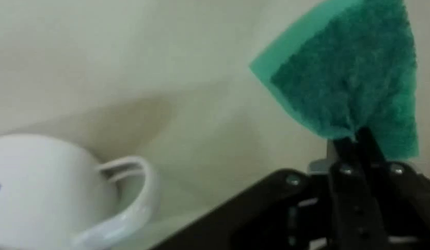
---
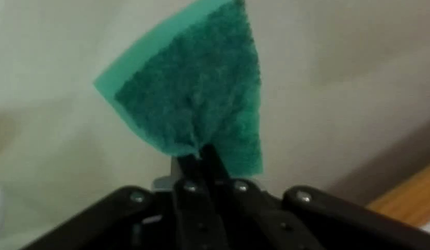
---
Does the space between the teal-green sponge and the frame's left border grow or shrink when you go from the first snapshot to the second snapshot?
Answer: shrink
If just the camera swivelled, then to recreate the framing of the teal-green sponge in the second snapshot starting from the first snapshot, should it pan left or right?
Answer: right
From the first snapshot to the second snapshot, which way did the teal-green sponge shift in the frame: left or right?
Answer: left
